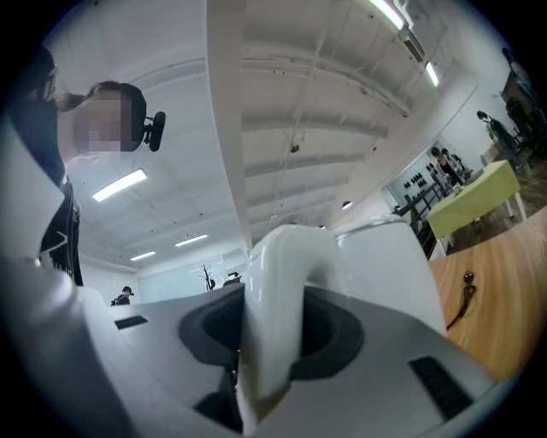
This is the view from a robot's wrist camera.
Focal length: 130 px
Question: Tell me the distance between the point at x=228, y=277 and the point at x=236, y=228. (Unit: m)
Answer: 2.17 m

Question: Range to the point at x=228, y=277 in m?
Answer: Close to 4.88 m.

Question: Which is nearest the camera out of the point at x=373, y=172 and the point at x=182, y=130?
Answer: The point at x=182, y=130, it seems.

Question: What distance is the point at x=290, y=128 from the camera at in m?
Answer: Estimated at 2.63 m.

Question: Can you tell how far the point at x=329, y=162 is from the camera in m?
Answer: Approximately 4.53 m.

